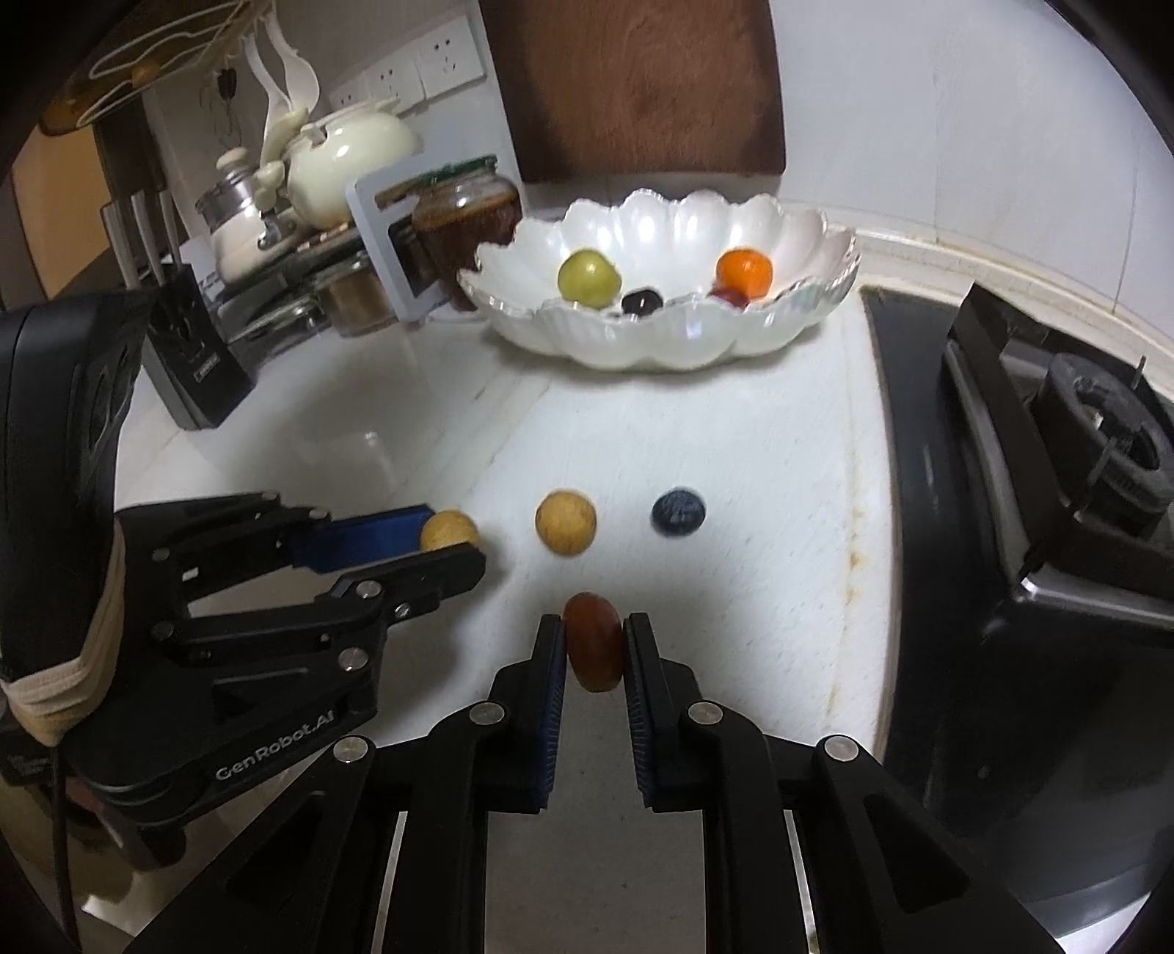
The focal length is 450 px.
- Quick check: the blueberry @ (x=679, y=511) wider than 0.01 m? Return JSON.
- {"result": true}
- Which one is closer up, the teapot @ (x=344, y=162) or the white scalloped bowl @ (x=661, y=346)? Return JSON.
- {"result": "white scalloped bowl"}
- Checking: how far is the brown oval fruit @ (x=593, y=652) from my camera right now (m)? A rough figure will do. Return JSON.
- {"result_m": 0.11}
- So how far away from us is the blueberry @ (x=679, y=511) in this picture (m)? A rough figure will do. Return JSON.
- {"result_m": 0.18}
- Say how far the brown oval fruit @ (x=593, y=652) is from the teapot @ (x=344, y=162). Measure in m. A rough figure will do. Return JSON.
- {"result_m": 0.49}
